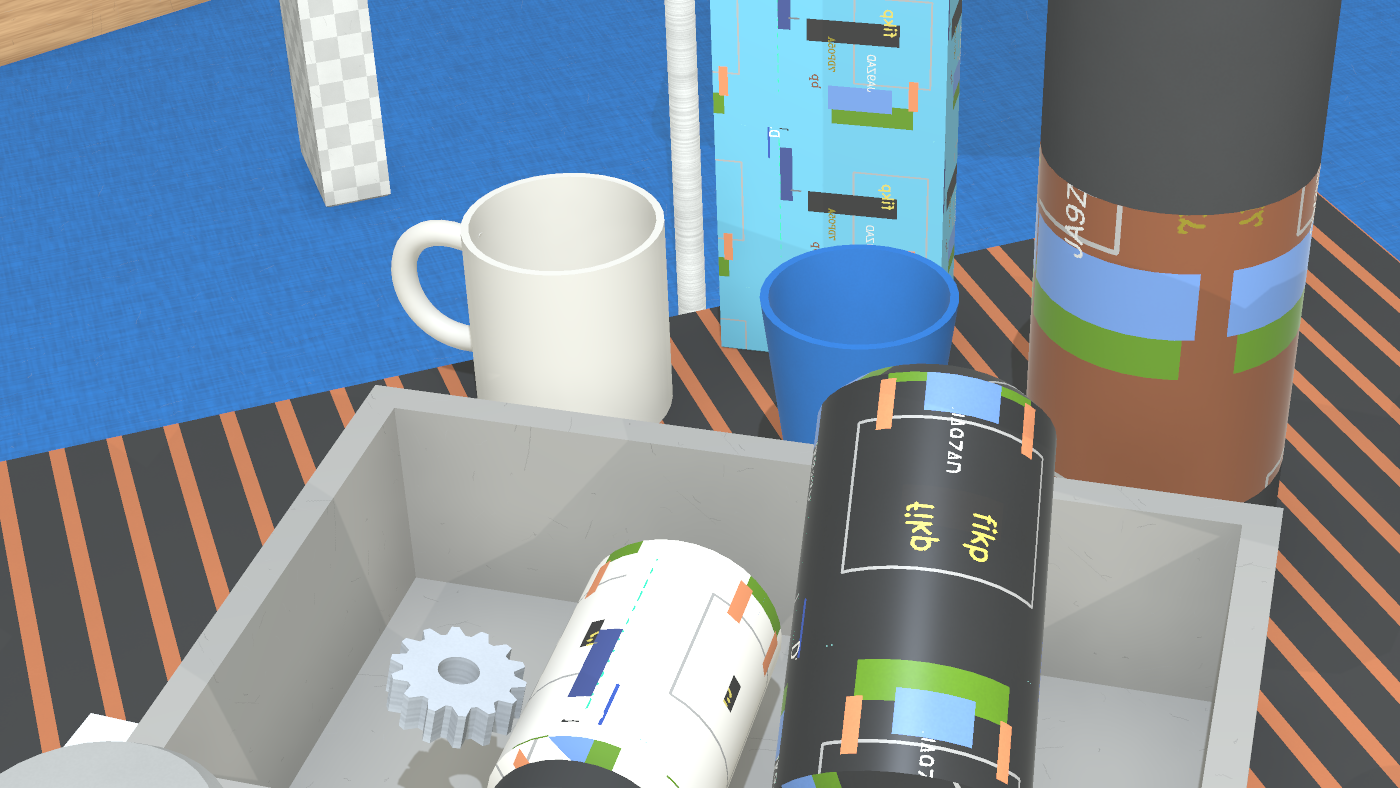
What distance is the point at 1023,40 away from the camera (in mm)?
2937

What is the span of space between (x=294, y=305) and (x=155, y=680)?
1710 millimetres

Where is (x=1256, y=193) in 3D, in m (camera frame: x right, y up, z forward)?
(0.169, 0.061, 0.718)

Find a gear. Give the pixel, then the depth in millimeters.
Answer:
(455, 687), 683 millimeters

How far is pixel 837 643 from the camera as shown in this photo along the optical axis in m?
0.617

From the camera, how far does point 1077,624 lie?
75.9 centimetres

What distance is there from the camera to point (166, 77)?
9.615ft

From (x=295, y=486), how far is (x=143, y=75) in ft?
7.111

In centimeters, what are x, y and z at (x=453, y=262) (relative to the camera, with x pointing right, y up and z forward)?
(-26.4, 14.1, 253.8)

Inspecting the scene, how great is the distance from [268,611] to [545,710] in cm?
9.4

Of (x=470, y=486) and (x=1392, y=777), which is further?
(x=470, y=486)

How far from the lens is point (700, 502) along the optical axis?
77.4 cm

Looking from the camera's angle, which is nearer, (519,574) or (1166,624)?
(1166,624)

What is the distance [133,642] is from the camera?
81.1cm

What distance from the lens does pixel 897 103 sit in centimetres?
87.0

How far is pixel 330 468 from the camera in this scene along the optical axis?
760 mm

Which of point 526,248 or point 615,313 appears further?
point 526,248

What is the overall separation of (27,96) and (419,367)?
0.829m
